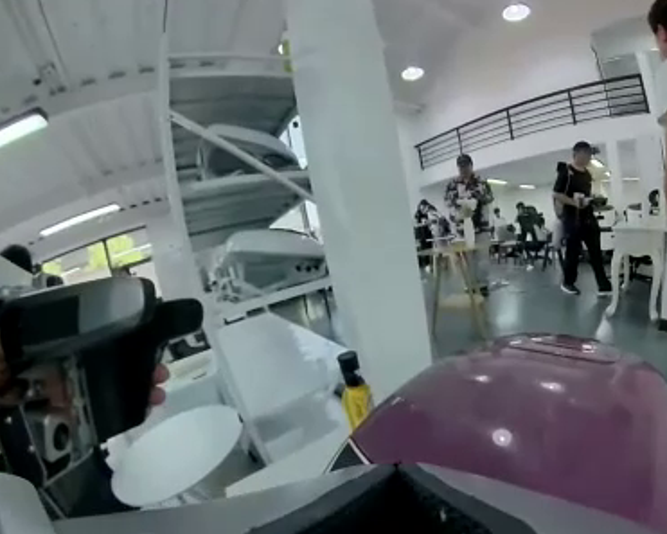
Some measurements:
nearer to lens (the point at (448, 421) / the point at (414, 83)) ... The point at (448, 421).
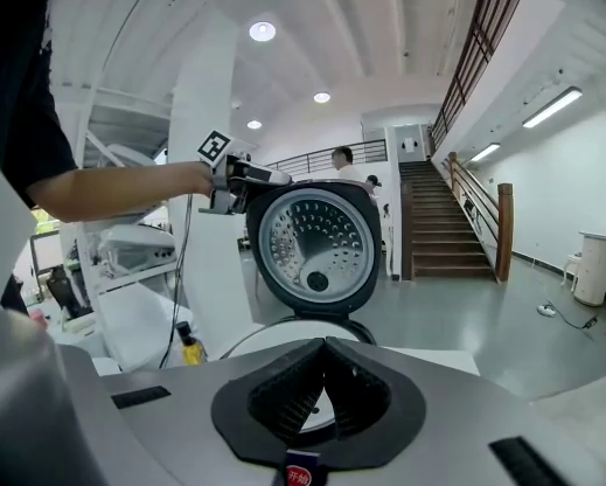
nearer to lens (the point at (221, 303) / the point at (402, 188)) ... The point at (221, 303).
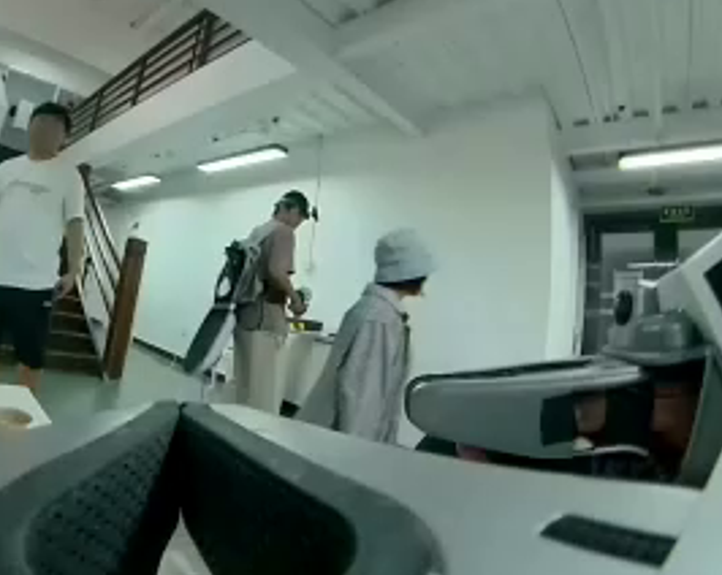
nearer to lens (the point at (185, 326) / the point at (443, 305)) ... The point at (443, 305).
